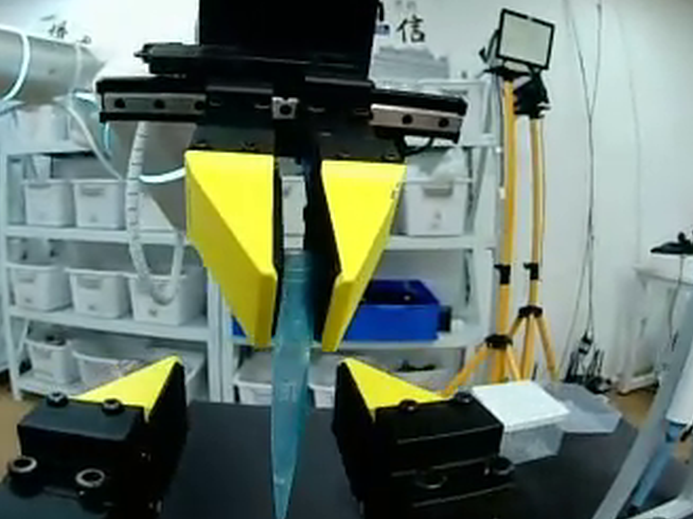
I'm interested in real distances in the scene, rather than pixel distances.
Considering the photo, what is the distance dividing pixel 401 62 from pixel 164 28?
1.380 meters

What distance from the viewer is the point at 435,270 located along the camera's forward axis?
7.785 feet

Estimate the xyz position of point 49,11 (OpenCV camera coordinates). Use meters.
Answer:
(-1.897, -1.605, 2.110)

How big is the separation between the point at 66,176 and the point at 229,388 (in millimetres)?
1541

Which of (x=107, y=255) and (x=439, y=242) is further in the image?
(x=107, y=255)

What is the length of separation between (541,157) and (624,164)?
3.088 feet

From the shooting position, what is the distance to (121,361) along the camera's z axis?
1.830 meters

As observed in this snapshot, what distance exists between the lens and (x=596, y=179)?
2.349m

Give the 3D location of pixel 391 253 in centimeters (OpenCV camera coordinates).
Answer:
(23.6, -3.1, 235.9)

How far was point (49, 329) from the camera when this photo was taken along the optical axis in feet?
6.941

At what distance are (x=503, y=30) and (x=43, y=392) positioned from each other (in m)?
2.701

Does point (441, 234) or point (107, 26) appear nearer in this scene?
point (441, 234)

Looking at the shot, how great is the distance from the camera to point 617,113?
7.624 feet

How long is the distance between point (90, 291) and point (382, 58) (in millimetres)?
1908

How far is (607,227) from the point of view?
2377 millimetres

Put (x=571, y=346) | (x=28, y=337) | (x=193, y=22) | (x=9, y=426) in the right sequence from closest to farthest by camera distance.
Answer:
(x=9, y=426) → (x=28, y=337) → (x=193, y=22) → (x=571, y=346)

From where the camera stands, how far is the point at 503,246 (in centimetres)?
174.9

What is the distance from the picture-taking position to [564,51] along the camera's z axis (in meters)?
2.271

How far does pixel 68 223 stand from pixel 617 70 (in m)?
3.306

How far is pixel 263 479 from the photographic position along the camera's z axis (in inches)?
19.44

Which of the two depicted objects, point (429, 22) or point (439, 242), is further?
point (429, 22)

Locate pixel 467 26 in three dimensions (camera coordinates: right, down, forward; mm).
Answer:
(741, -1283, 2241)

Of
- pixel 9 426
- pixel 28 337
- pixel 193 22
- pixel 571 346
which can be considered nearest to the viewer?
pixel 9 426
